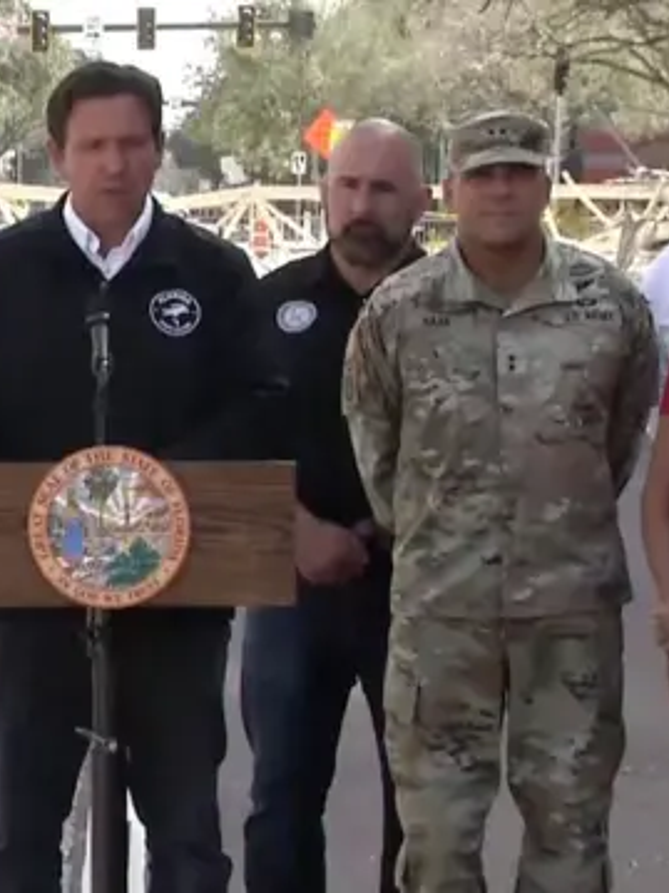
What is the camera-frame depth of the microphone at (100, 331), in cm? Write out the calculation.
Edges: (98, 284), (104, 383)
Physical span across the line of sight: about 19.1 cm
Apparent span = sqrt((104 - 98)^2 + (383 - 284)^2) = 99 px
Focal length: about 2150 px
Distance = focal length * physical span / apparent span = 2150 * 19.1 / 99 = 414.8 cm
